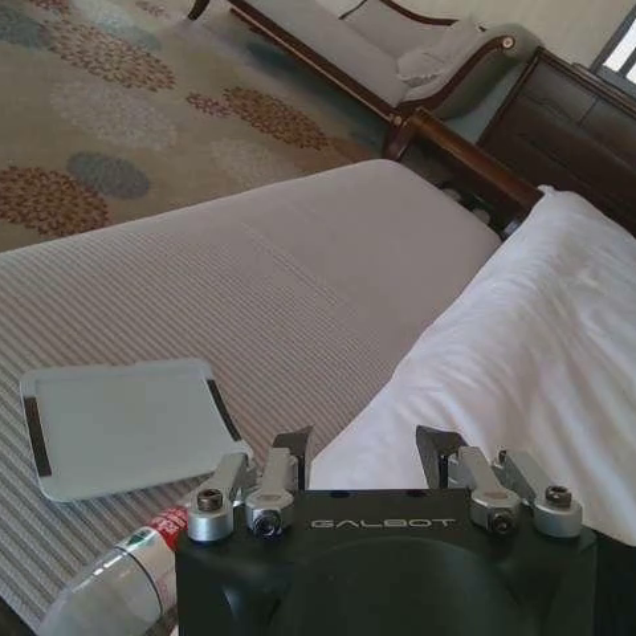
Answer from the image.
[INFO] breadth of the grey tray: 188 millimetres
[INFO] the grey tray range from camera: 497 millimetres
